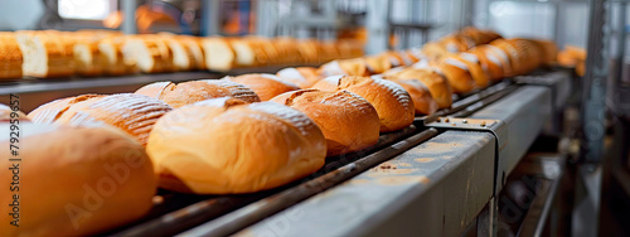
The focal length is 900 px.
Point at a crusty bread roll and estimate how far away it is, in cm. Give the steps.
Pixel: (234, 146)
Endpoints: (146, 150), (325, 143)
Apparent size = sqrt((325 - 146)^2 + (150 - 143)^2) = 179 px
True size ≈ 20.0 cm
Depth = focal length * true size / apparent size = 900 * 20.0 / 179 = 100.6 cm
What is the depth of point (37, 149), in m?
0.859
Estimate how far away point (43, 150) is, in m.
0.858
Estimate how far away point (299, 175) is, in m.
1.061
